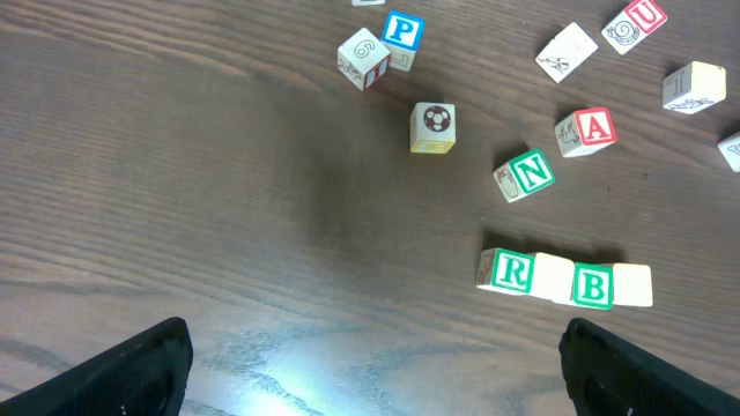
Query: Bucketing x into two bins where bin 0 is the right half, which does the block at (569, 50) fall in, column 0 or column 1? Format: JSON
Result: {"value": "column 0"}
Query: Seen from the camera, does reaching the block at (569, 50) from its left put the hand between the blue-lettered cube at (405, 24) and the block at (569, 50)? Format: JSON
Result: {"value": "yes"}
